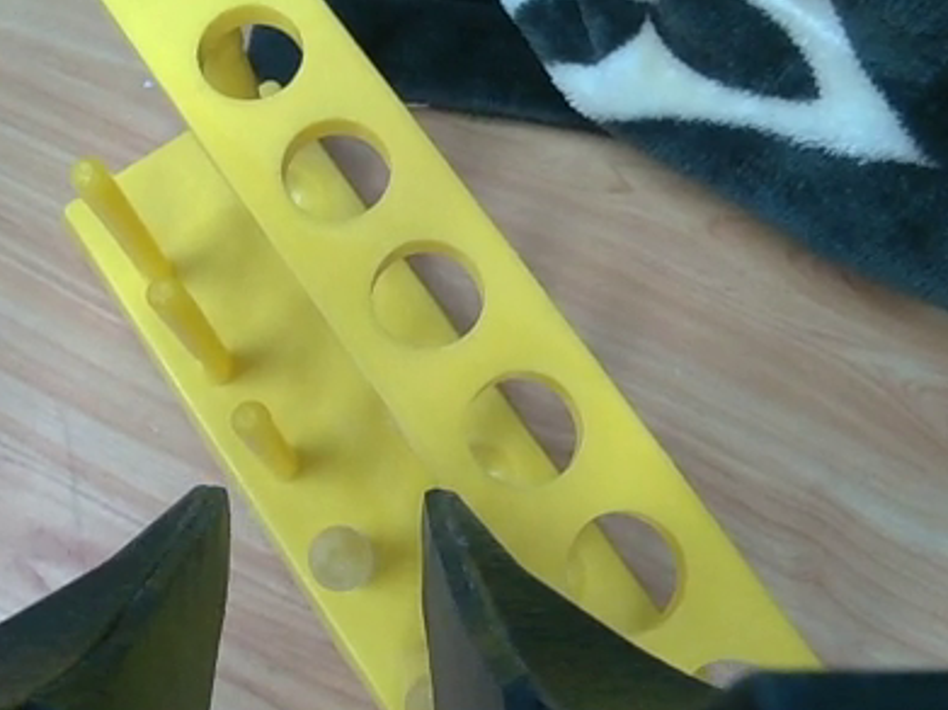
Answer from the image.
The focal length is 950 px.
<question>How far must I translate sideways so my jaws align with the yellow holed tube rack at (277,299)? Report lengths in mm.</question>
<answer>That's 18mm to the left.</answer>
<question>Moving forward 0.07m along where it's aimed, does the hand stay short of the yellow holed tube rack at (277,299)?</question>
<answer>yes</answer>
